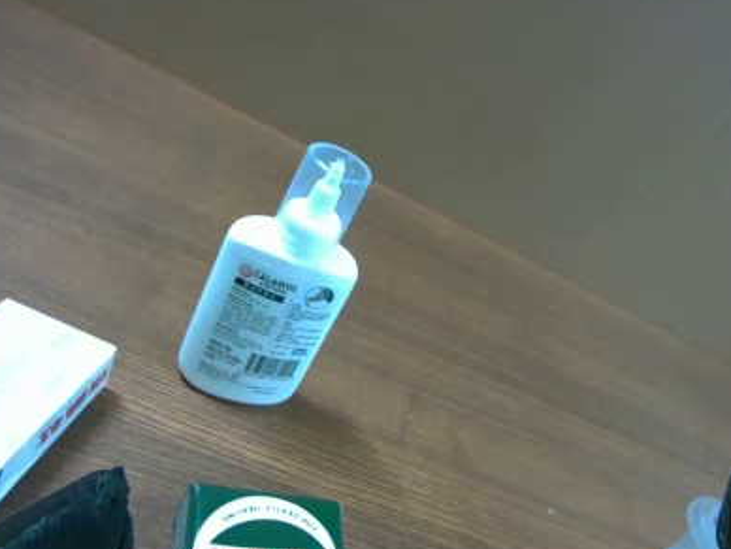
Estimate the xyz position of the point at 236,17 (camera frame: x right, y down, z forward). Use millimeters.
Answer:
(-112, -226, 555)

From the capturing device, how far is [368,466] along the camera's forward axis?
328 millimetres

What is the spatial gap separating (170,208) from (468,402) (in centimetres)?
24.0

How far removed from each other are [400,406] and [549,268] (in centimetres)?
33.3

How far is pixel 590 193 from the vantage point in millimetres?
595

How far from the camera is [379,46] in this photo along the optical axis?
55.1 centimetres

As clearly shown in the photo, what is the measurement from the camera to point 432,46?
0.544 m

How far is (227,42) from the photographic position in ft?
1.862

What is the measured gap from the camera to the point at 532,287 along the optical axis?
0.594 meters

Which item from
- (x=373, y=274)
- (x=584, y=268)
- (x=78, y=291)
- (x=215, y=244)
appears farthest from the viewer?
(x=584, y=268)

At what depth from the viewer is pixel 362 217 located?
1.787ft

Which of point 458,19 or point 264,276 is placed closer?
point 264,276

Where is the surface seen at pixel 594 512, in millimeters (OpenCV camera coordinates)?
(147, 153, 376)

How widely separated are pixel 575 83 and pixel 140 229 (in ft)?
1.275

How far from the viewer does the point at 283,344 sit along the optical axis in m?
0.299

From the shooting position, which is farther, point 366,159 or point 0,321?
point 366,159

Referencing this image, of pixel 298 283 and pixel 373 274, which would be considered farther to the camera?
pixel 373 274

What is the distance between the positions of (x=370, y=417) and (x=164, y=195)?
21.3 centimetres

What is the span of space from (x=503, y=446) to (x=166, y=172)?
1.006 feet

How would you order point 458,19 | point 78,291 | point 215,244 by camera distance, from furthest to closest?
point 458,19
point 215,244
point 78,291

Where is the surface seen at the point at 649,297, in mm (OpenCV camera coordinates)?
(315, 25, 649)

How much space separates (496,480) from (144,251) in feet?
0.829

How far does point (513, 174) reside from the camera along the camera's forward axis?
0.596 meters
